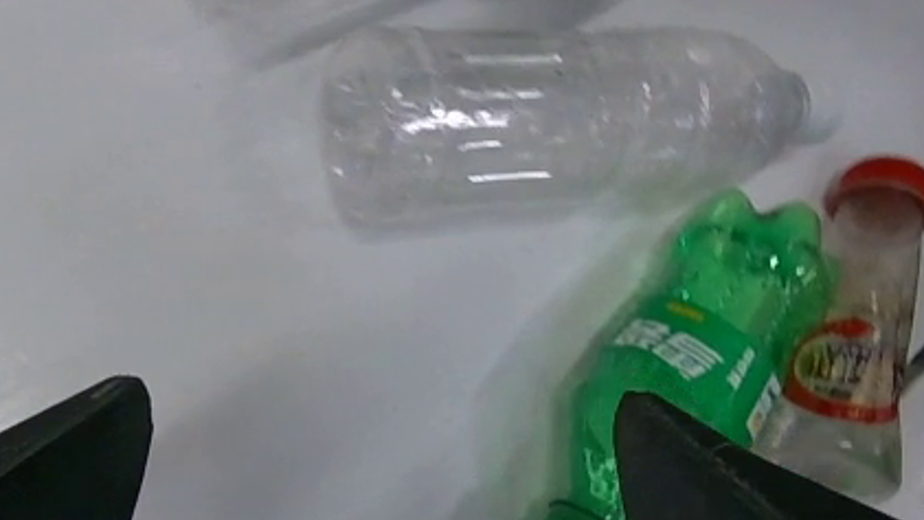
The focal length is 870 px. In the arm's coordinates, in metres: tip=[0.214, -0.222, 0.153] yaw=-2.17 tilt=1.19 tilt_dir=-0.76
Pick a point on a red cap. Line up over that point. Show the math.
Red cap: at (883, 172)
Where the gripper would land: (232, 467)
Gap right in the picture: about 0.265 m
Gap up in the picture: about 0.134 m
Picture right, in the arm's axes = (cos(yaw), sin(yaw)) = (cos(-2.17), sin(-2.17)) = (-0.564, -0.826)
Picture up, in the arm's axes = (-sin(yaw), cos(yaw)) = (0.826, -0.564)
Move = gap right * picture right + gap up * picture up = 0.265 * (-0.564, -0.826) + 0.134 * (0.826, -0.564) = (-0.039, -0.294) m
New position = tip + move = (0.214, -0.222) + (-0.039, -0.294) = (0.175, -0.516) m
Length of the move = sqrt((-0.039)^2 + (-0.294)^2) = 0.297 m
Lined up before moving (within 0.02 m)? 0.297 >= 0.02, so no
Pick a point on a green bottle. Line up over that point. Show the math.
Green bottle: at (707, 341)
Where the gripper would land: (232, 467)
Gap right in the picture: about 0.142 m
Gap up in the picture: about 0.042 m
Picture right, in the arm's axes = (cos(yaw), sin(yaw)) = (cos(-2.17), sin(-2.17)) = (-0.564, -0.826)
Picture up, in the arm's axes = (-sin(yaw), cos(yaw)) = (0.826, -0.564)
Move = gap right * picture right + gap up * picture up = 0.142 * (-0.564, -0.826) + 0.042 * (0.826, -0.564) = (-0.045, -0.141) m
New position = tip + move = (0.214, -0.222) + (-0.045, -0.141) = (0.169, -0.363) m
Length of the move = sqrt((-0.045)^2 + (-0.141)^2) = 0.148 m
Lined up before moving (within 0.02 m)? 0.148 >= 0.02, so no
